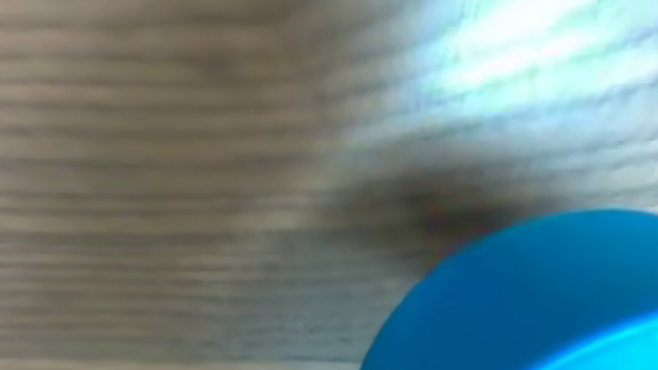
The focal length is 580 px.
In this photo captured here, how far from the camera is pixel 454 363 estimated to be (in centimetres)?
7.3

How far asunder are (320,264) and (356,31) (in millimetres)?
62

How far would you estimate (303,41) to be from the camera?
0.149 m

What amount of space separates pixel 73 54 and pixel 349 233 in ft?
0.277

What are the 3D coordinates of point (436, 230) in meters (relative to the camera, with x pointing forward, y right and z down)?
(0.156, 0.030, 0.012)

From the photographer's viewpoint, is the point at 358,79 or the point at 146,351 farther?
the point at 146,351

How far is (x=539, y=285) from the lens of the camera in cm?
7.7

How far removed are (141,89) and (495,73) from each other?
91mm

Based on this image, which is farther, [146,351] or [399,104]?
[146,351]

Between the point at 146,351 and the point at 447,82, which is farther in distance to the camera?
the point at 146,351

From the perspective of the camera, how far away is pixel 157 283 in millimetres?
166

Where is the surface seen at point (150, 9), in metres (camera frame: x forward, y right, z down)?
(0.151, -0.044, -0.043)

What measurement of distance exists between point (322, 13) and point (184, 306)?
89mm

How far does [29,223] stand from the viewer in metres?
0.166

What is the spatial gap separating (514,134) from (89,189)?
0.377ft

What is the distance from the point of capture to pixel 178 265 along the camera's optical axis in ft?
0.541

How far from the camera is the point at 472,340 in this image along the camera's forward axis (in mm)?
74

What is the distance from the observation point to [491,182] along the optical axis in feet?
0.500

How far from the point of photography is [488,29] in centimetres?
14.4

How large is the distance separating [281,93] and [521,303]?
9.5cm

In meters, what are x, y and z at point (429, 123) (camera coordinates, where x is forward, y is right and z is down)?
(0.150, 0.026, -0.016)
